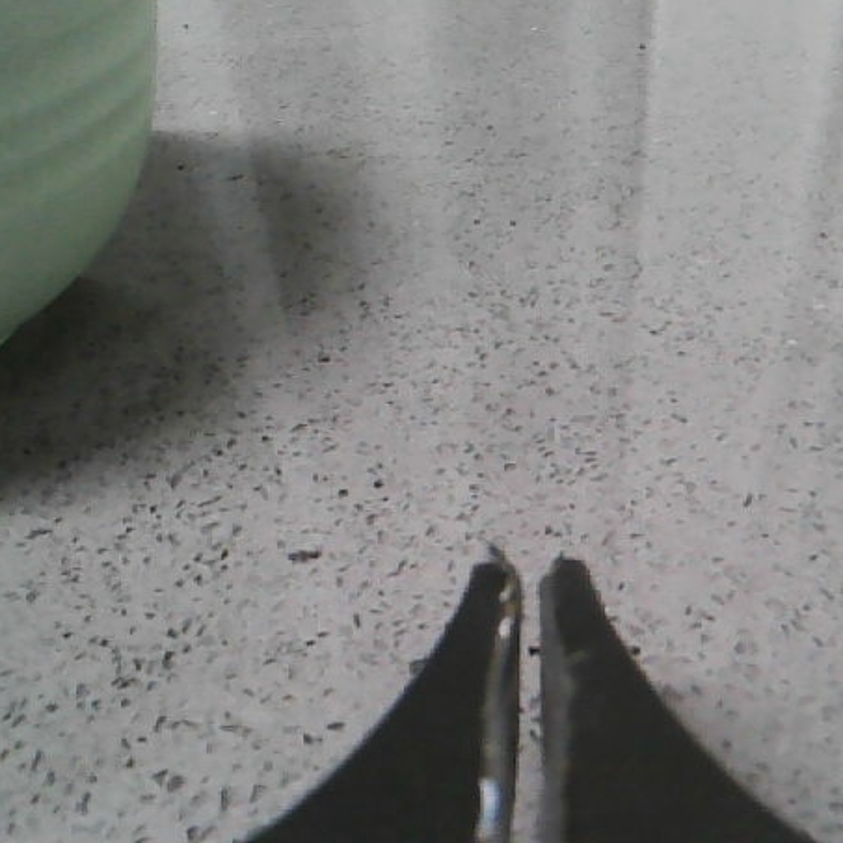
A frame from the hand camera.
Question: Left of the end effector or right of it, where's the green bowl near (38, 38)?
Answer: left

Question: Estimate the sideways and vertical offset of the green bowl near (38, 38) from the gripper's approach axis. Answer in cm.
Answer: left 8.7 centimetres, up 7.0 centimetres

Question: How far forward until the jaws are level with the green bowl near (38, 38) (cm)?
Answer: ~7.9 centimetres

